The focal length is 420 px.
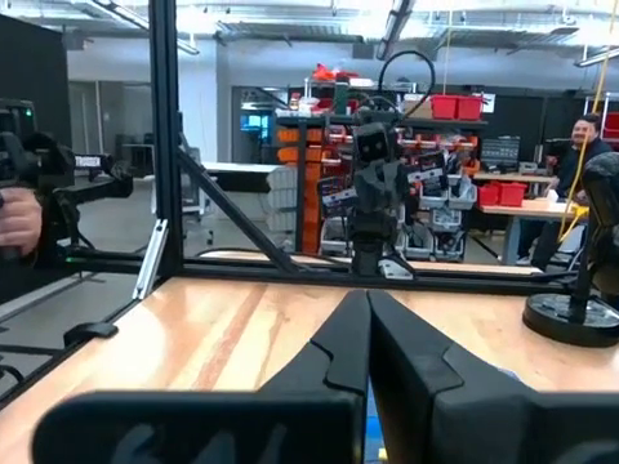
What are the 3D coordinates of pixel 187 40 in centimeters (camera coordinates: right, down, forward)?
(-130.1, -204.8, 451.4)

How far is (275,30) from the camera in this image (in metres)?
4.498

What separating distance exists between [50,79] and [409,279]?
284.3 cm

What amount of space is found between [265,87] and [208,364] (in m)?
4.482

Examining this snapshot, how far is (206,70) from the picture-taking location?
4569 mm

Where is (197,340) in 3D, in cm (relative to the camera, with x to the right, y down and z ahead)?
(-13.9, 13.7, 52.8)

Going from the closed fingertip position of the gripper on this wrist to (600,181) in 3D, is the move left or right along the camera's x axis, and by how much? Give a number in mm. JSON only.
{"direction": "right", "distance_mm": 311}

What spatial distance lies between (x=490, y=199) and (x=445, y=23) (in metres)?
2.859

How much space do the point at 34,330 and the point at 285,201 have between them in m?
1.528

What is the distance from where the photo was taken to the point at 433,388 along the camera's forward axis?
59 millimetres

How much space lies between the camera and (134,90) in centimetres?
448.4

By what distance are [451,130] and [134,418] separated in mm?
2257

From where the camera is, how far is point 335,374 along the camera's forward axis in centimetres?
6.3

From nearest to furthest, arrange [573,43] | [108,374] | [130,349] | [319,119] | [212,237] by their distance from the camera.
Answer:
1. [108,374]
2. [130,349]
3. [319,119]
4. [212,237]
5. [573,43]

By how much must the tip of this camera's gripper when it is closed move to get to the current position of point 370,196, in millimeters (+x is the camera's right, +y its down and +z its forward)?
(69, -67, 456)

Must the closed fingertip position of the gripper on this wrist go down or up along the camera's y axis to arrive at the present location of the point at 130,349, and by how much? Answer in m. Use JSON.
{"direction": "down", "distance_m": 0.122}

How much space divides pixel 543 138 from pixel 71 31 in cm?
480.6

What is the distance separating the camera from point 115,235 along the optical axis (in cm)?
341.5

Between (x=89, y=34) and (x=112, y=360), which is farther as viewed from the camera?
(x=89, y=34)

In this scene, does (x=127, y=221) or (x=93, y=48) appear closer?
(x=127, y=221)

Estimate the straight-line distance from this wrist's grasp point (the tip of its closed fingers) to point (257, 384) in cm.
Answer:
36.8

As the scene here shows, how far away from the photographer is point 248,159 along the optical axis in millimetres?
4696

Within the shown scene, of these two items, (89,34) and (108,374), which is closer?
(108,374)

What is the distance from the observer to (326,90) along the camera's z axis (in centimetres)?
295.1

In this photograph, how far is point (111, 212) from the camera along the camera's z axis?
12.300 ft

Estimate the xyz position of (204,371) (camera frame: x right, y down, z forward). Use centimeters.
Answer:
(-11.6, 15.4, 46.4)

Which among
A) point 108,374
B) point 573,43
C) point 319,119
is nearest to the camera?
point 108,374
